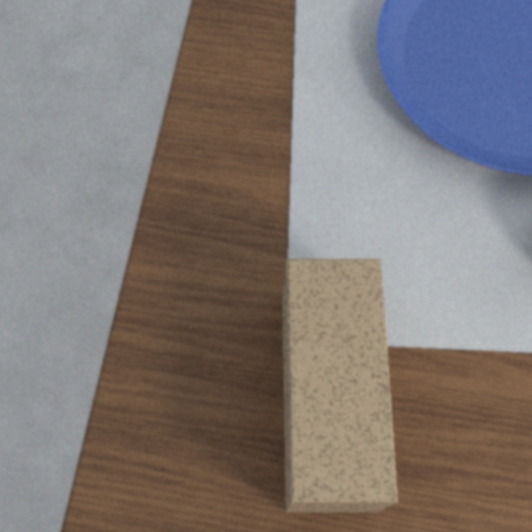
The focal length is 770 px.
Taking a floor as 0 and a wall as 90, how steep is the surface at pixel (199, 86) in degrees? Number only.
0
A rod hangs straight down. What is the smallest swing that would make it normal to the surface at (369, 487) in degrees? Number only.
0
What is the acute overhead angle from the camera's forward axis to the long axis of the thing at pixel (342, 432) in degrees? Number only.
3
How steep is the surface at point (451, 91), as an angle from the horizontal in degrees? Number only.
0
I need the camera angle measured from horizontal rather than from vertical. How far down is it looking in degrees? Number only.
68
